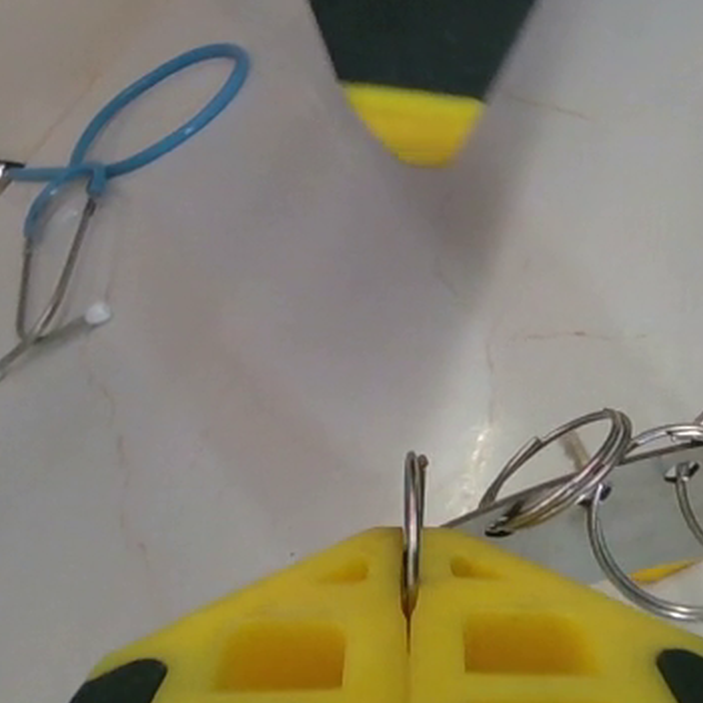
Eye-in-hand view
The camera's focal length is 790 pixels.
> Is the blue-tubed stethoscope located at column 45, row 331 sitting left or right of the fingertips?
left
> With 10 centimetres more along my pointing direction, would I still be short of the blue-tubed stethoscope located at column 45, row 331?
yes
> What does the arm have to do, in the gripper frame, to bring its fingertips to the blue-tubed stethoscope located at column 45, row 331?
left by 20.6 centimetres, then down by 14.8 centimetres, then forward by 31.8 centimetres
